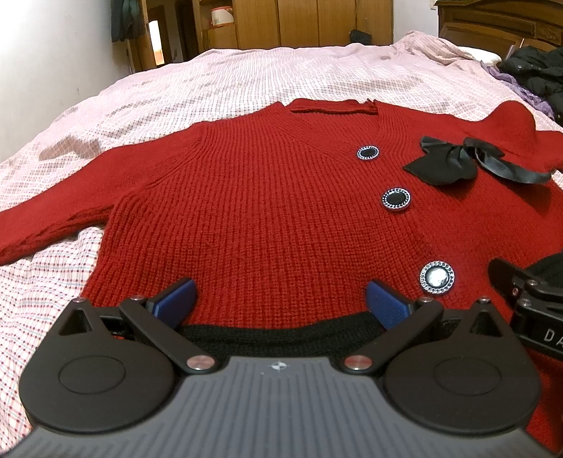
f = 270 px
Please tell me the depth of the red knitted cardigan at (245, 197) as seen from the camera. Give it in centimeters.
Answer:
20.1 cm
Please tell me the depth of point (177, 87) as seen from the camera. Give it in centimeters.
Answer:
57.0 cm
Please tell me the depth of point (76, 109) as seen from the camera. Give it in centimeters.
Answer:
66.1 cm
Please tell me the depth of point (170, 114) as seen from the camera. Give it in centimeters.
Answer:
38.5 cm
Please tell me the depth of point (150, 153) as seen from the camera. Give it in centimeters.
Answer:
26.8 cm
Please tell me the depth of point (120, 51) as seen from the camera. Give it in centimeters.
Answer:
220.6 cm
